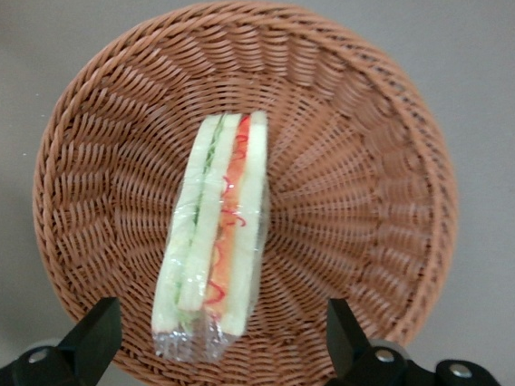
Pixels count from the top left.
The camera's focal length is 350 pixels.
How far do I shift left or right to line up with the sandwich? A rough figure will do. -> Left 6 millimeters.
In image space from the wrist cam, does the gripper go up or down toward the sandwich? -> Up.
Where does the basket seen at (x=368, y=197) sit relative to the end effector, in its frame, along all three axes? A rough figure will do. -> Right 102 millimeters, then up 29 millimeters, then forward 114 millimeters.
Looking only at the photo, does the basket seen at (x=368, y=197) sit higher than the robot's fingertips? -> Yes.
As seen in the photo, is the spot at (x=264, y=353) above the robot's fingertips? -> No.
